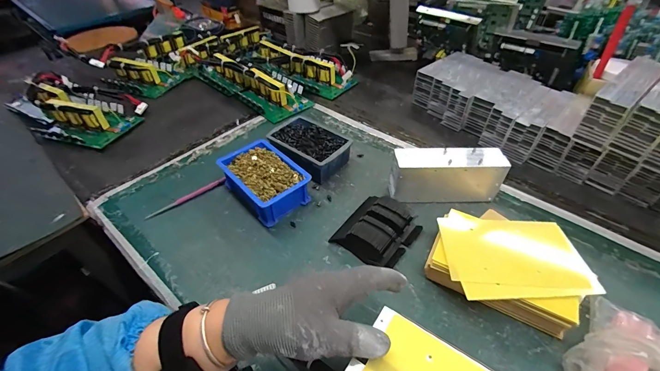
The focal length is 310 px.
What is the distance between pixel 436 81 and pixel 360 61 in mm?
299

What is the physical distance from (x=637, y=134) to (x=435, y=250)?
1.198 feet

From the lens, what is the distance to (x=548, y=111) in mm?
578

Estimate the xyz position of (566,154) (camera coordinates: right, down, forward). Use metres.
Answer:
(0.412, -0.054, 0.537)

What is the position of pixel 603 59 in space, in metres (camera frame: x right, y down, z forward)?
(0.520, -0.239, 0.586)

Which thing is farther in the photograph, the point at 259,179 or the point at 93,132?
the point at 93,132

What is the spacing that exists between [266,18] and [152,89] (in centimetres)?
45.6

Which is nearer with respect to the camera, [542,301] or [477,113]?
[542,301]

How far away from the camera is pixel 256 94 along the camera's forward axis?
799mm

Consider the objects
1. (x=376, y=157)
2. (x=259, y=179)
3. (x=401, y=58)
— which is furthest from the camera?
(x=401, y=58)

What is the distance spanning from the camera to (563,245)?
1.283 feet

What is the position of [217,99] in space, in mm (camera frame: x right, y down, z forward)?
(-291, -222, 795)

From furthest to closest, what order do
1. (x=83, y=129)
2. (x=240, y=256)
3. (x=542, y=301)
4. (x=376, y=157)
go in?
(x=83, y=129), (x=376, y=157), (x=240, y=256), (x=542, y=301)

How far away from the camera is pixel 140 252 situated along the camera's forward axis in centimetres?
45.4

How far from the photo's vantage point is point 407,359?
267 mm

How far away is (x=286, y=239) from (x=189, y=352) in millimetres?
234

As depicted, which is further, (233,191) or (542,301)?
(233,191)

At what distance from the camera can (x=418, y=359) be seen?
0.884 ft

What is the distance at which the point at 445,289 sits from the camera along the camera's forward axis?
0.415 metres

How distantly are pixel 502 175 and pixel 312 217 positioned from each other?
30.8 centimetres

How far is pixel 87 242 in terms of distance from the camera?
1.849ft

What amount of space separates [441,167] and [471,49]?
0.565 metres

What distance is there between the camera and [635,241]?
0.471 metres
